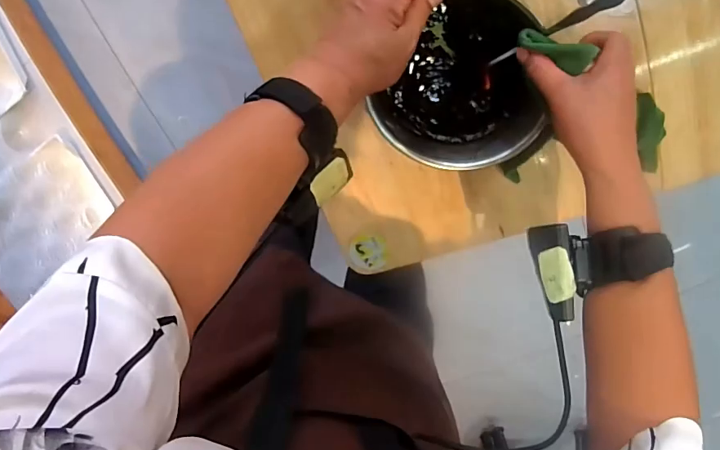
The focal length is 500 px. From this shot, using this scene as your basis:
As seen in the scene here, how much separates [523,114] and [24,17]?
1022 millimetres

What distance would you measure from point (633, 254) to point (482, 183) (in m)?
0.257

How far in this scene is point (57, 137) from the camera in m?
0.847

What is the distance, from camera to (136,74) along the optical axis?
100.6 cm

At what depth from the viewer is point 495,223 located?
0.552m

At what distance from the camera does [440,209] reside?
547mm

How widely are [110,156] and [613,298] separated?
971 mm

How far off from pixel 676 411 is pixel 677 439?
2.1 centimetres

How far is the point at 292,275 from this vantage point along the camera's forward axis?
2.068ft

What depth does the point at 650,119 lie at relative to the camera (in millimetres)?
452

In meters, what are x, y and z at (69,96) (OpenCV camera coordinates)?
(-0.606, -0.280, 0.907)

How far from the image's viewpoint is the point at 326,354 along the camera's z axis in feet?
1.638

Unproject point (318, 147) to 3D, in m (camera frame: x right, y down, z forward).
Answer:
(-0.027, -0.051, 0.333)

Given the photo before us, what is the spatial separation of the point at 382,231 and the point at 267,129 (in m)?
0.287

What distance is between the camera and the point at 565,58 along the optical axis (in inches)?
13.45

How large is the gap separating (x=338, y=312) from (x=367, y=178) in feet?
0.593

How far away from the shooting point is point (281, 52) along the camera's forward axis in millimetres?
469

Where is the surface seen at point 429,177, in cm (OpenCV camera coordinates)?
(7.4, -5.1, 53.2)
